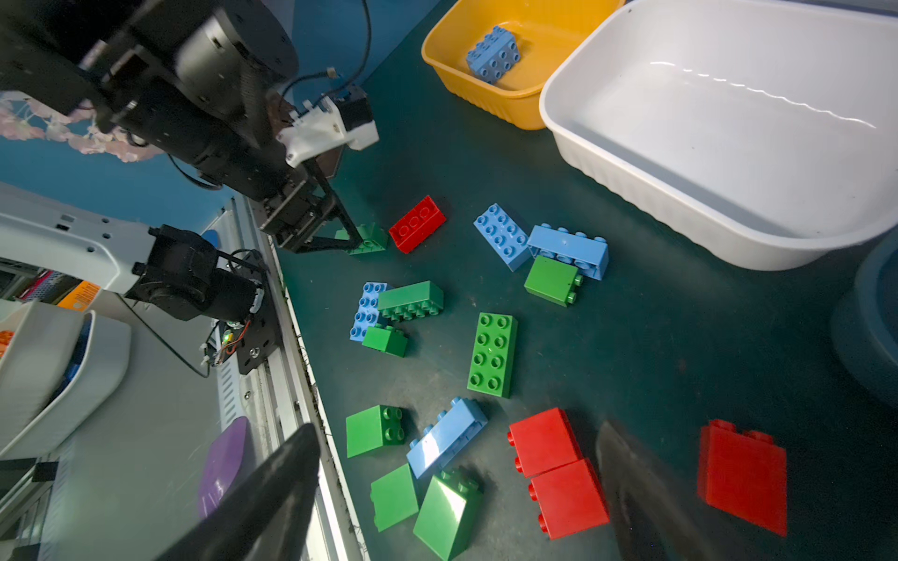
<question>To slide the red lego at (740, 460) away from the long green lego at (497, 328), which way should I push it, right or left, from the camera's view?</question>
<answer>Right</answer>
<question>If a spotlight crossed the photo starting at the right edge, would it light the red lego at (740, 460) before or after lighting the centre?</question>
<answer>Before</answer>
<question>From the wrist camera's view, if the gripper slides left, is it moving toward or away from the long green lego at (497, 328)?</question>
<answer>Away from</answer>
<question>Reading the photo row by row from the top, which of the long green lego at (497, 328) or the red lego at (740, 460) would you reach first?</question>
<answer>The long green lego</answer>
